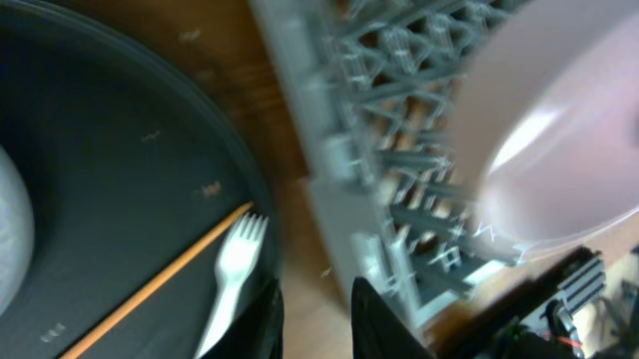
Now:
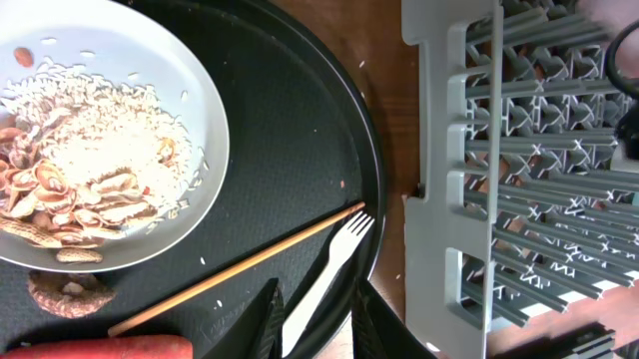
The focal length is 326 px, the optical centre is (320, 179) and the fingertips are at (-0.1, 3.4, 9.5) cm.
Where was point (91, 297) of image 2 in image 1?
out of view
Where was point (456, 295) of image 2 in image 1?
[394, 276]
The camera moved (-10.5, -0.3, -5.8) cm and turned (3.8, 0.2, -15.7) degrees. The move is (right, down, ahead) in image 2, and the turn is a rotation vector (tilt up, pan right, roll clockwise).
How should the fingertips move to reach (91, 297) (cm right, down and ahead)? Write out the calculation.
Match in image 1: out of view, so can't triangulate
Depth ≈ 22.2 cm
Right of the camera ≈ -15.9 cm
Down from the camera ≈ 8.2 cm
From the fingertips = (right, down, depth) - fingertips = (-15.9, 8.2, 22.2) - (-0.1, 3.4, 9.5) = (-15.8, 4.8, 12.7) cm
Is that point where the fingertips would close? no
